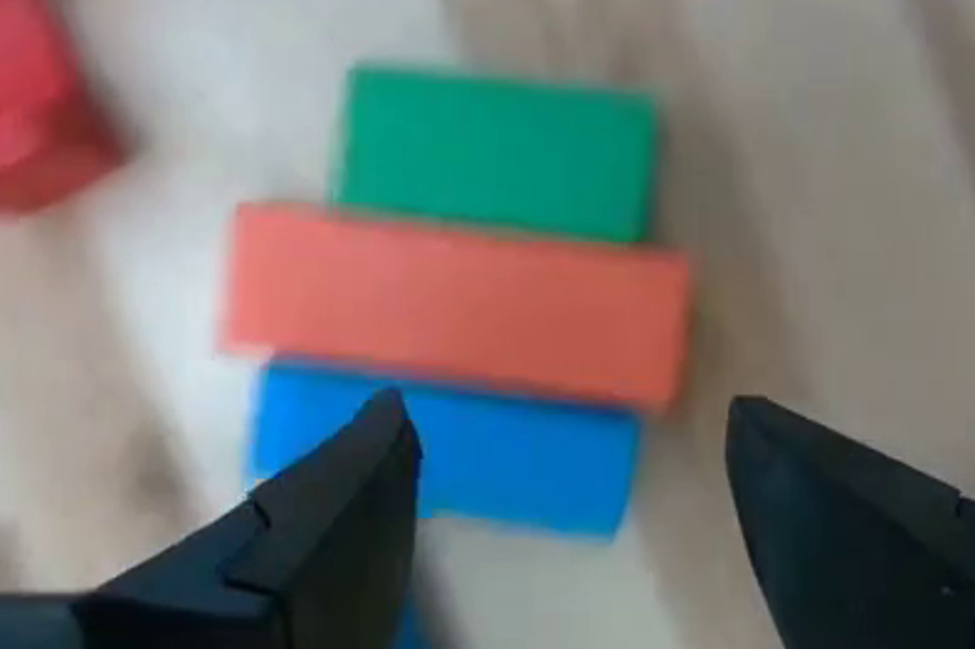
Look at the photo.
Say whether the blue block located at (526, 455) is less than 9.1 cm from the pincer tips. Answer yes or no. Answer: yes
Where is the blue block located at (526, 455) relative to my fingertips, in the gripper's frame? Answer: 0.5 cm to the left, 2.7 cm down and 4.0 cm forward
